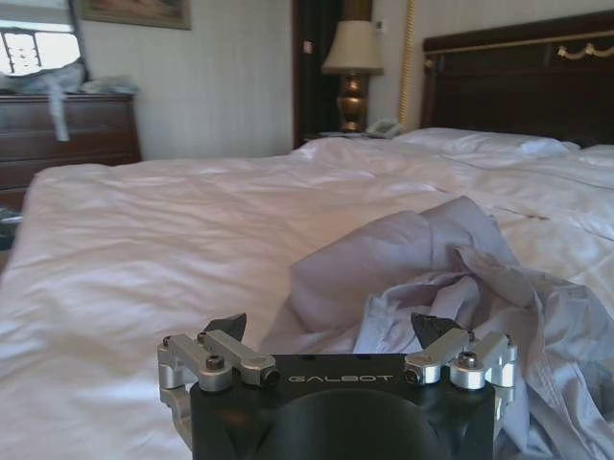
Find the distance between pixel (459,37) and the camera. roughly 211cm
Find the distance between pixel (36,95) and the camera. roughly 242cm
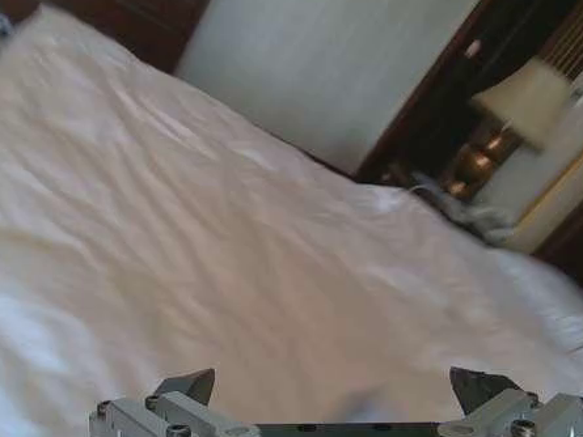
Find the distance between the white duvet at (147,241) and the camera. roughly 73cm
Find the distance between pixel (195,267) and the camera. roughly 75cm
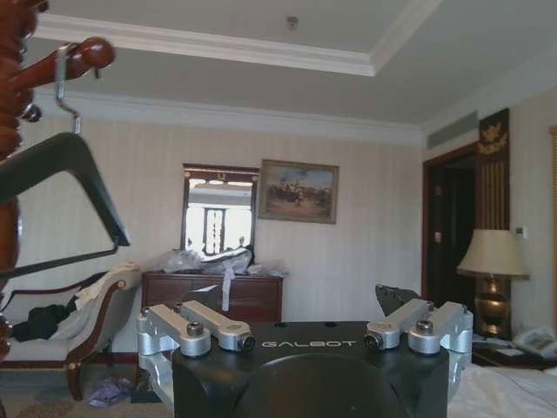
Find the distance between pixel (40,394) and the camera. roughly 249cm
Find the distance between pixel (359,86) and the camera. roughly 292cm
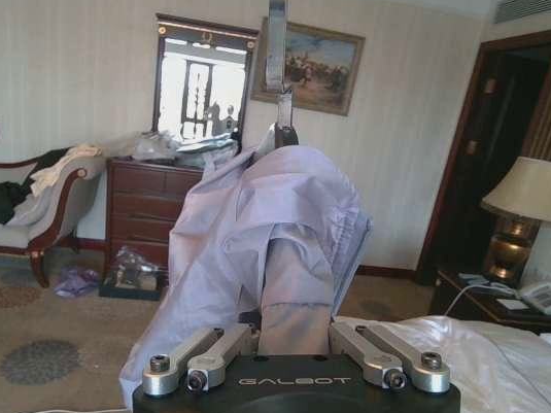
Find the distance between the dark dresser at (151,197) and the camera. roughly 290cm
Find the distance between pixel (375,212) and the camera. roughly 369cm
